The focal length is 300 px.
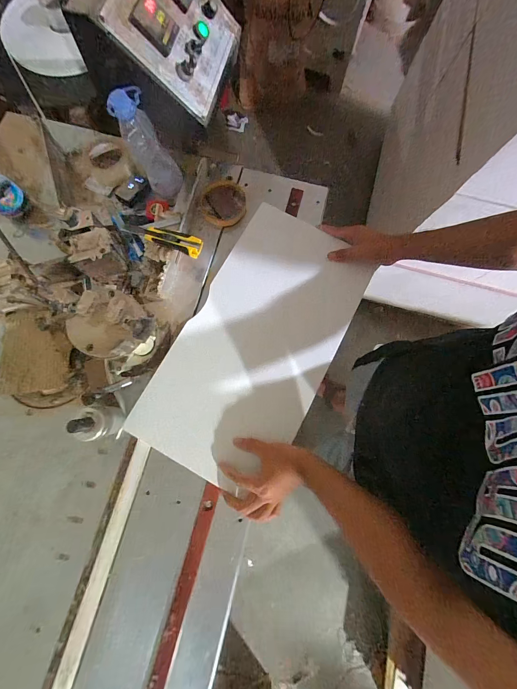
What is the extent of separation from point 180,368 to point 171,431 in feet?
0.400

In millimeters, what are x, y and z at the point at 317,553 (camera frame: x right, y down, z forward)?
(241, 848, 1309)

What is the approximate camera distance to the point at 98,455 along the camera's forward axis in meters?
0.592

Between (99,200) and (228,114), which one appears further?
(228,114)

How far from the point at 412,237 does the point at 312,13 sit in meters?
1.514

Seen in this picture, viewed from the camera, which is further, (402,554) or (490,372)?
(402,554)

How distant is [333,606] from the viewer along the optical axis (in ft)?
4.135

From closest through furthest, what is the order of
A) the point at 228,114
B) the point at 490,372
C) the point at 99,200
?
the point at 490,372
the point at 99,200
the point at 228,114

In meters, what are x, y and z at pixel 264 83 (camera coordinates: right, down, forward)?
(0.033, -1.516, 1.600)

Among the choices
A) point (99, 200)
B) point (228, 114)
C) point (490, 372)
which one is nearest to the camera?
point (490, 372)

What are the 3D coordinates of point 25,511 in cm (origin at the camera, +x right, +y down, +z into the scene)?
(-43.4, 30.5, 57.8)

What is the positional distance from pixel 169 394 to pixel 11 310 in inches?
15.12

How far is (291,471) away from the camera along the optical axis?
527 mm

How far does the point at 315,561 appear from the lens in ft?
4.275

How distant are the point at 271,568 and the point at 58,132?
64.09 inches

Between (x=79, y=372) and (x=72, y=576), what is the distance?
0.352 meters

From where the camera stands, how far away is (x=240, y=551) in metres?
1.278

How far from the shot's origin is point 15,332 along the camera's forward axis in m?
0.615

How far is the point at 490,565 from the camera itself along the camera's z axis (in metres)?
0.225

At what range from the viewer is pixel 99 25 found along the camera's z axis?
434 mm

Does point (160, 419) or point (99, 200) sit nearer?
point (160, 419)

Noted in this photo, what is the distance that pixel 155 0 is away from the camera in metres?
0.488

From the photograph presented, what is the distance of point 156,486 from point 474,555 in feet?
1.653
